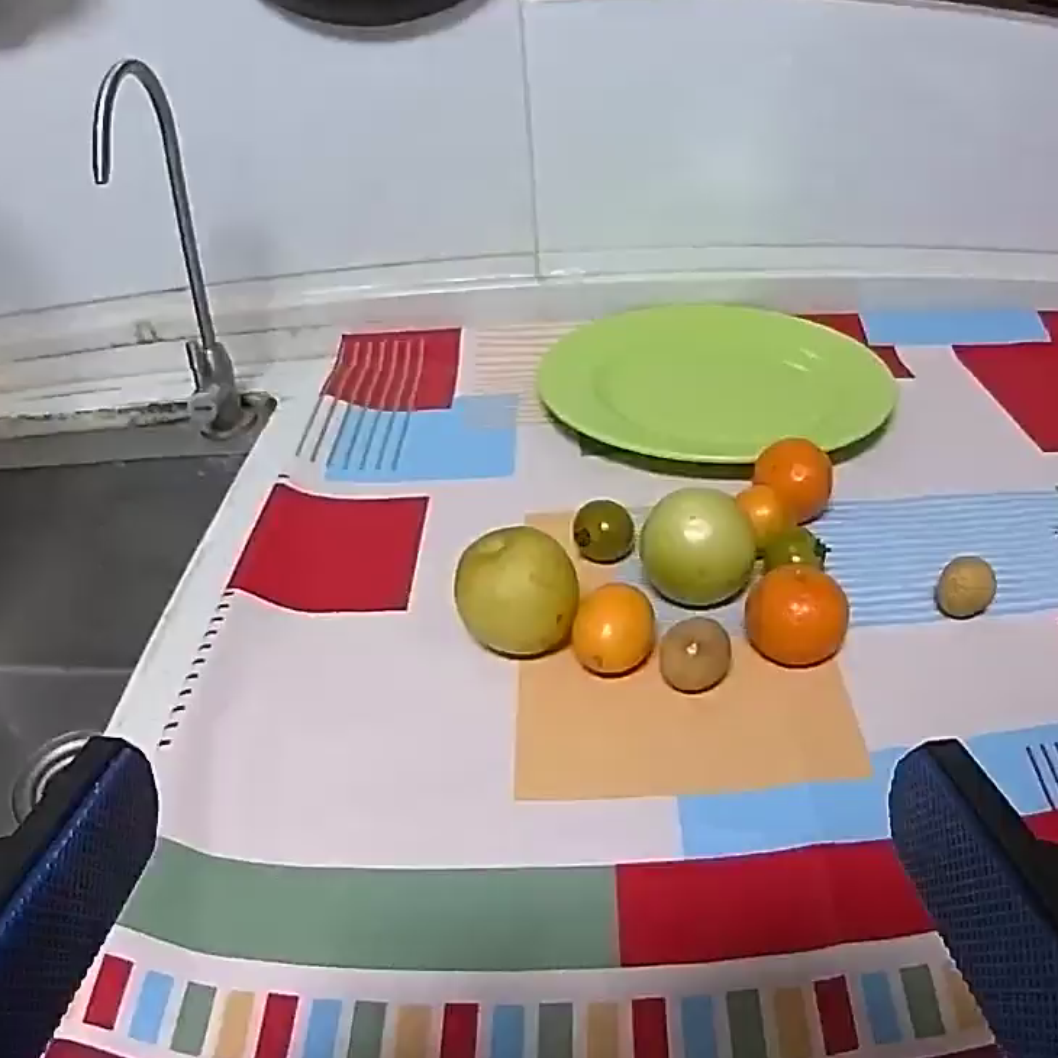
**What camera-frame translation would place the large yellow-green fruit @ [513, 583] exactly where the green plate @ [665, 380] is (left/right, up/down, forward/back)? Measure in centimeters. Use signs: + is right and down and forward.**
(9.4, -10.5, 21.7)

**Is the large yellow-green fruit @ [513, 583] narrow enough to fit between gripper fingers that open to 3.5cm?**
No

